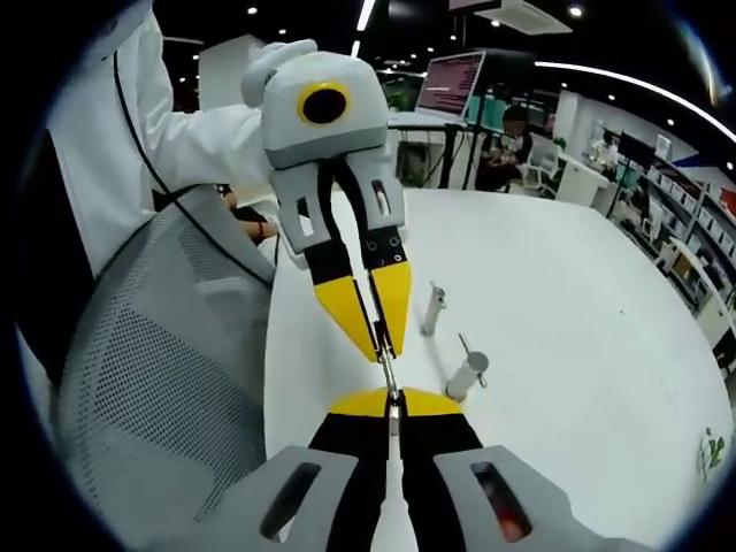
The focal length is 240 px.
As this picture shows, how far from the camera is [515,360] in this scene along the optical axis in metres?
0.241

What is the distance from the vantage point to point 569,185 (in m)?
2.304

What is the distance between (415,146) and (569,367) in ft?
6.918

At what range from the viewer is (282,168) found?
0.134 m

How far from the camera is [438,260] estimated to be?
1.211 feet

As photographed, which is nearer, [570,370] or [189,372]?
[189,372]

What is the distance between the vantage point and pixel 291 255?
0.128 metres

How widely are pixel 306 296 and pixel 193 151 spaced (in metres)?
0.230

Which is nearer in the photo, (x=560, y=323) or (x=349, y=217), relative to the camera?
(x=560, y=323)

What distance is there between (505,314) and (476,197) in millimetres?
407

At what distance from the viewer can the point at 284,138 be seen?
110 mm

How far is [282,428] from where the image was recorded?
178mm

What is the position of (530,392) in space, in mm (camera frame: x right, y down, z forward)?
(160, 119, 210)

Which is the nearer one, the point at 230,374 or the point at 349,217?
the point at 230,374

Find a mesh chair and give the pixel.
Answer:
(151, 368)

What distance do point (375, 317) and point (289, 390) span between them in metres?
0.127

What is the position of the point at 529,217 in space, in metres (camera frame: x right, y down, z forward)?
(0.375, -0.164, 0.529)

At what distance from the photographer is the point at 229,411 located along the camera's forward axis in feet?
0.608
